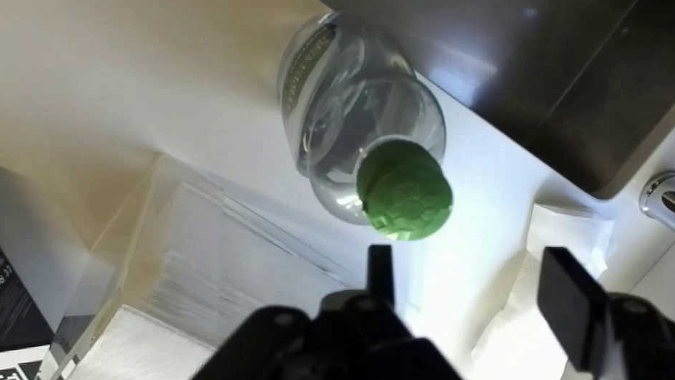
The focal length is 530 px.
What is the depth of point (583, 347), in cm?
13.7
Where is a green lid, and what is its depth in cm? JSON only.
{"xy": [403, 188], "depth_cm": 17.4}
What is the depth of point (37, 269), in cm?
38.5
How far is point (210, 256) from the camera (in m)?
0.314
